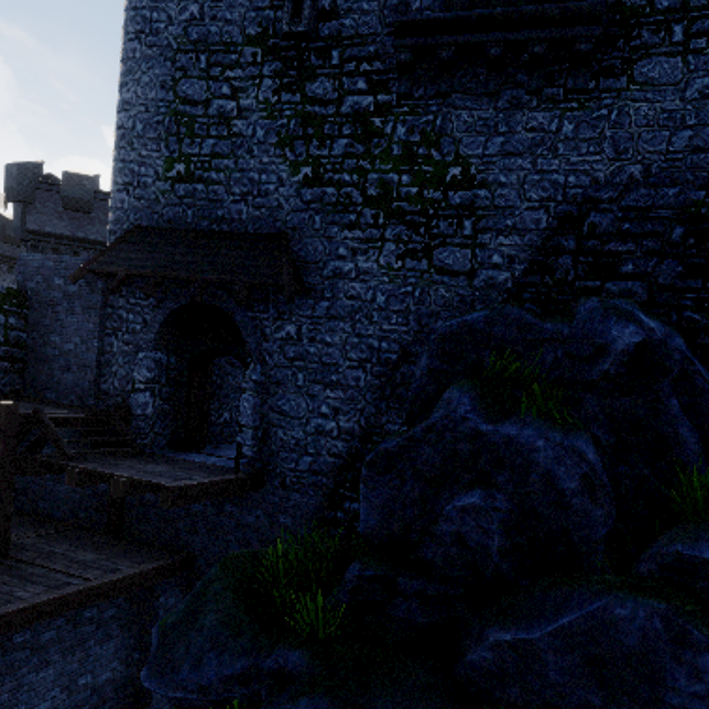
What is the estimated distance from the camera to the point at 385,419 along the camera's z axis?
1269 centimetres

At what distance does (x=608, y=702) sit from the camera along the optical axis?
5.75m

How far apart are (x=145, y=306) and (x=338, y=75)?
717 centimetres

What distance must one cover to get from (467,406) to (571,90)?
7091 mm

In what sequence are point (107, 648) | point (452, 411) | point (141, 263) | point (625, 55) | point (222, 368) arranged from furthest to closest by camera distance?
point (222, 368), point (141, 263), point (107, 648), point (625, 55), point (452, 411)

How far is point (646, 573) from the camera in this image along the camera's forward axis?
7049 mm

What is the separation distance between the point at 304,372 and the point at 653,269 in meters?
7.64

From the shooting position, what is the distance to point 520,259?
12.1 meters

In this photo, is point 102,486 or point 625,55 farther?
point 102,486

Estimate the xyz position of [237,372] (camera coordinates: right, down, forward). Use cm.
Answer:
(-350, 71, 1938)

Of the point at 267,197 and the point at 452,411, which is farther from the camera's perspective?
the point at 267,197

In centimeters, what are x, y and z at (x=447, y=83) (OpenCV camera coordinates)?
(199, -535, 1301)

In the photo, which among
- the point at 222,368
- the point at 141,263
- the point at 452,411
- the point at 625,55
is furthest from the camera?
the point at 222,368

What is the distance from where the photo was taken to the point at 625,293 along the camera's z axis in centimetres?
1067

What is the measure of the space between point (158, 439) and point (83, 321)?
363 centimetres

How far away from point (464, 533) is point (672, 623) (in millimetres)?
2909

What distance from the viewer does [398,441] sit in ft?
31.0

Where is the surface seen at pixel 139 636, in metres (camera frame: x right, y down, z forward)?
(-5.09, 6.83, 14.30)

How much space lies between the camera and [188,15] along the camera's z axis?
53.7 feet

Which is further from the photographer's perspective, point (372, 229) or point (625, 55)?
point (372, 229)

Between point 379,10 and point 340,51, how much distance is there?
1.15 metres

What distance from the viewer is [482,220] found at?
495 inches

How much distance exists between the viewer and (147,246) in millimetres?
15894
